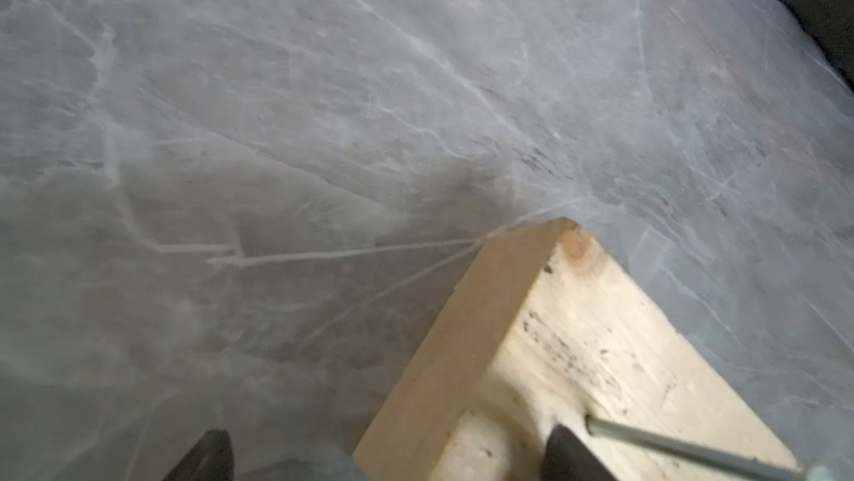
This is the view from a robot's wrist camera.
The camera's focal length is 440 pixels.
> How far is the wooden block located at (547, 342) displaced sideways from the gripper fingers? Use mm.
Right: 39 millimeters.
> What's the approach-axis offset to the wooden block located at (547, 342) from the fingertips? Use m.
0.017 meters.
